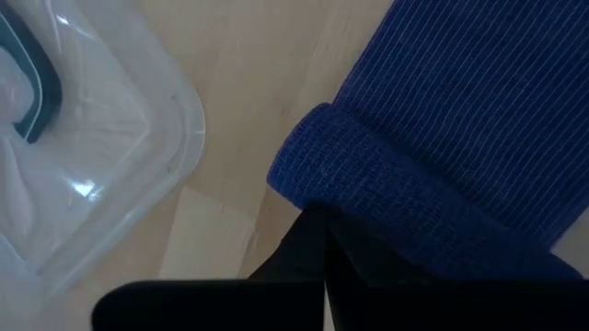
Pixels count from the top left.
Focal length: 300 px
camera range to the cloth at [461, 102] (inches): 4
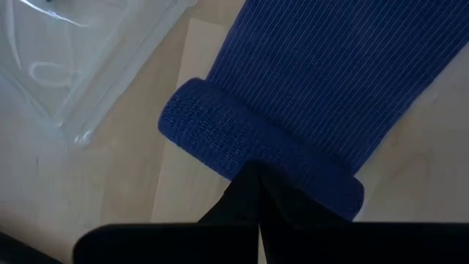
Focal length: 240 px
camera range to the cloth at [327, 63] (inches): 5
